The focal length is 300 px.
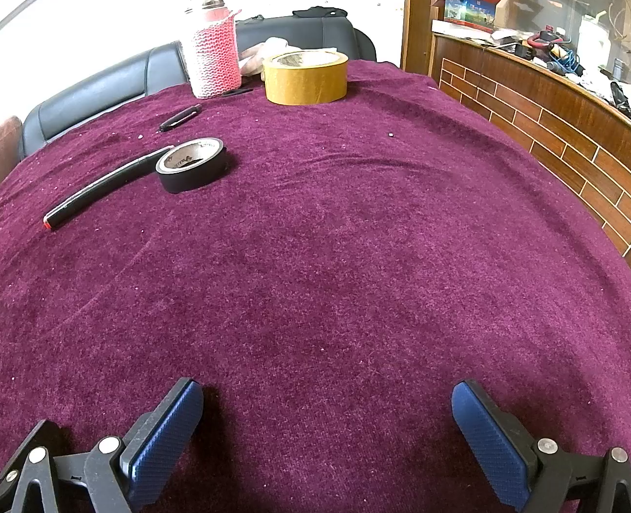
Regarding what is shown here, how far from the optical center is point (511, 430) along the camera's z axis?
6.2 cm

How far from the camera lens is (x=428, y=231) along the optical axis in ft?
0.547

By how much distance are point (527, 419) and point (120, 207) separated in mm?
298

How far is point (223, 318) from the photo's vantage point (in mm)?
132

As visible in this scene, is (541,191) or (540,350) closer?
(540,350)

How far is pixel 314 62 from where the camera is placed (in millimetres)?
346

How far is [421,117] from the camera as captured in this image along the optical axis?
0.280 meters

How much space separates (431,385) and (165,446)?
0.331ft

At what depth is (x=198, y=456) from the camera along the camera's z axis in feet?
0.291

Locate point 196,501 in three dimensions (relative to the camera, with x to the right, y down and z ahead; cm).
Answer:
(-4.6, 8.8, 7.6)

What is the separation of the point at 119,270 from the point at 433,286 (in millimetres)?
183

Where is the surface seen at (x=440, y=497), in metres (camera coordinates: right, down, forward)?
(0.045, 0.085, 0.074)

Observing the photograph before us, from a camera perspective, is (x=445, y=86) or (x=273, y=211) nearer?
(x=273, y=211)

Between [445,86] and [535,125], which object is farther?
[445,86]

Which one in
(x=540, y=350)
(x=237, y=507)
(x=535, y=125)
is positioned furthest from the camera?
(x=535, y=125)

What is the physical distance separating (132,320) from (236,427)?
80 millimetres

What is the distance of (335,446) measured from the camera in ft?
0.302

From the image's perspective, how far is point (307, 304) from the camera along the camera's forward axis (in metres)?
0.135

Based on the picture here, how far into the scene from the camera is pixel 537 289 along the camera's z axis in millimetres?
133

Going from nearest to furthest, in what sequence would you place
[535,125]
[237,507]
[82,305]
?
[237,507], [82,305], [535,125]

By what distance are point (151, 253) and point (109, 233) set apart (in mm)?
59

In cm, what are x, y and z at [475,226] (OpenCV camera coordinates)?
(10.0, -2.1, 16.9)

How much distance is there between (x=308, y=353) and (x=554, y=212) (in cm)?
20.5
